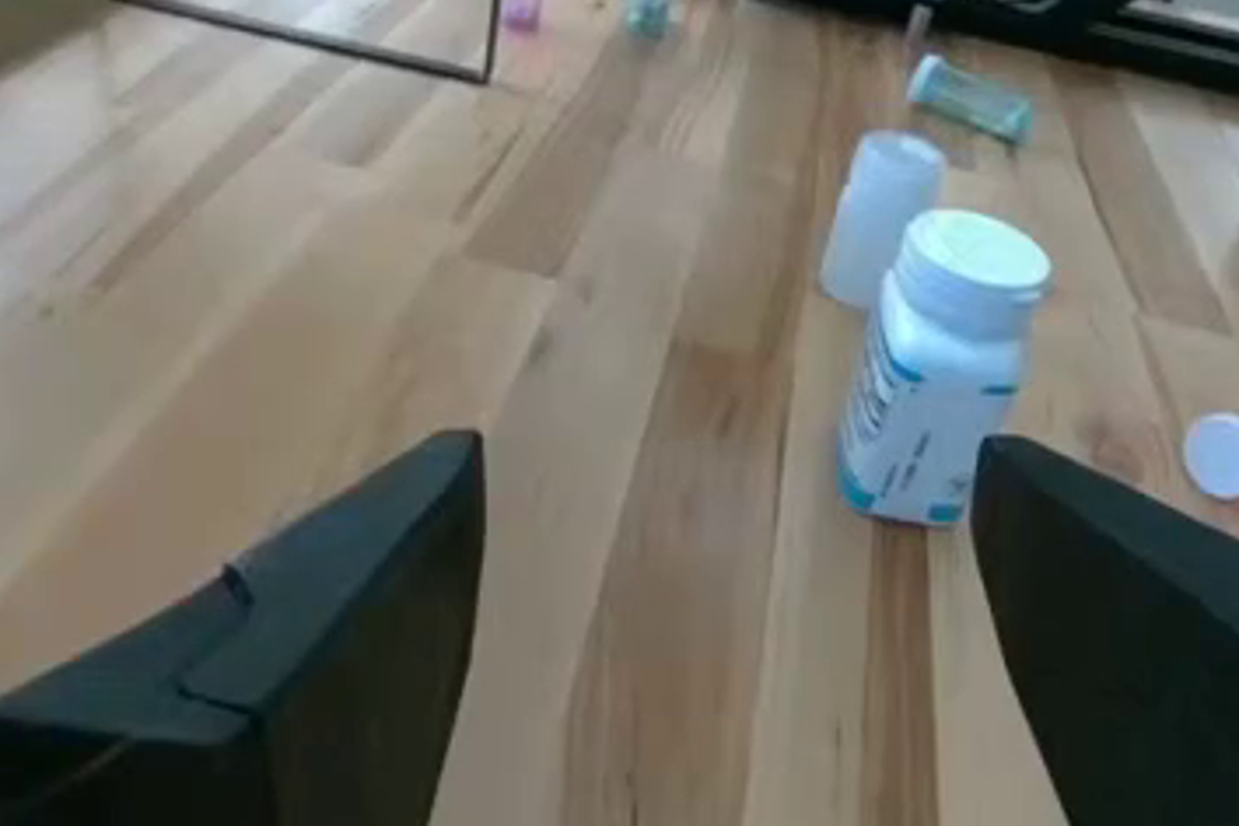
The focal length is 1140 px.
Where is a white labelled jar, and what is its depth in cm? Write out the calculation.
Location: (939, 369)
Endpoints: (897, 519), (980, 216)
Size in the image = sqrt((980 - 897)^2 + (519 - 216)^2) = 314 px
Physical size: about 9.1 cm
Depth = focal length * physical size / size in the image = 1140 * 9.1 / 314 = 33.0 cm
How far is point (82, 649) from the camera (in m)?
0.26
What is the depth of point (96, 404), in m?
0.32
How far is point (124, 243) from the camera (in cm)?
38.4
